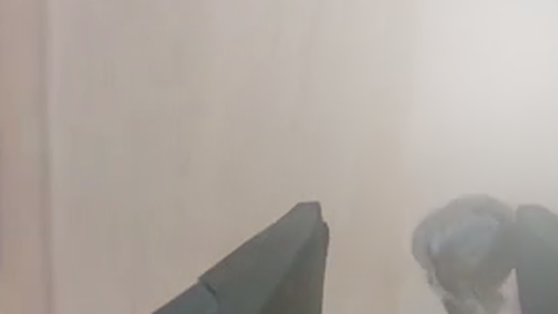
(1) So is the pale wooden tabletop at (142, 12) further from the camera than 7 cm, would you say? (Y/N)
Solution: Y
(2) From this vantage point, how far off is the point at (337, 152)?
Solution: about 13 cm
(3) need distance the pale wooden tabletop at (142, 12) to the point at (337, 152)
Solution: about 5 cm
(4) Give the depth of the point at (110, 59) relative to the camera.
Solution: about 13 cm
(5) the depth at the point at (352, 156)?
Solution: about 13 cm
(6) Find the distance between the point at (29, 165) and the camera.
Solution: about 14 cm
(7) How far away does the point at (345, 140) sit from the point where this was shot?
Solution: about 13 cm
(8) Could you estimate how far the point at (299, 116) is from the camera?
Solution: about 13 cm
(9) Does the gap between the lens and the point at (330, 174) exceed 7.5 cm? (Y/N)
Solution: Y
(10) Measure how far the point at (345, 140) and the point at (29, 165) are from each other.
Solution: about 7 cm
